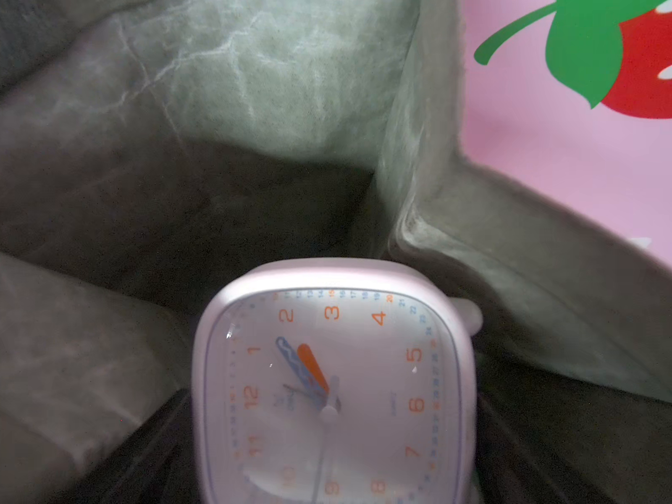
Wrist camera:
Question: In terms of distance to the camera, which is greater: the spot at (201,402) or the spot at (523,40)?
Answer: It would be the spot at (523,40).

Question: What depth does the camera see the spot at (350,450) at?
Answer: Around 9.4 cm.

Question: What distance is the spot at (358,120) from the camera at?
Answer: The camera is 15.2 cm from the spot at (358,120).

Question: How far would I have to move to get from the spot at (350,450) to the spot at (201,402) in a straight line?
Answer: Just about 5.0 cm.

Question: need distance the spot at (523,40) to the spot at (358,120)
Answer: Straight line: 14.2 cm.

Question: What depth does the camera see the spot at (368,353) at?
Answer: Close to 9.4 cm.

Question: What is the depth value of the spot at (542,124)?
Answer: Around 23.1 cm.

